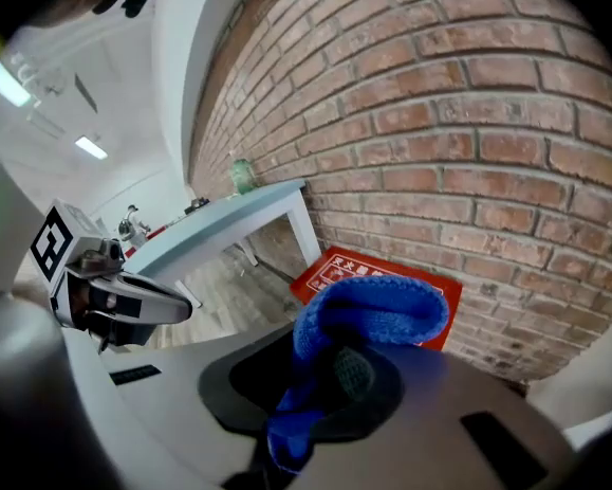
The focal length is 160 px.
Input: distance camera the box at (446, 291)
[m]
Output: About 0.248 meters
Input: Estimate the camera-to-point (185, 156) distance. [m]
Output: About 1.556 meters
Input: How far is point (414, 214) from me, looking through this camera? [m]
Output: About 0.309 meters
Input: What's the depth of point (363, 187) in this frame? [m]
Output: About 0.369 meters
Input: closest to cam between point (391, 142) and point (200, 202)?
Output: Point (391, 142)
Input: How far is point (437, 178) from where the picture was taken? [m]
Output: About 0.237 meters
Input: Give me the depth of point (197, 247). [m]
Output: About 0.335 meters
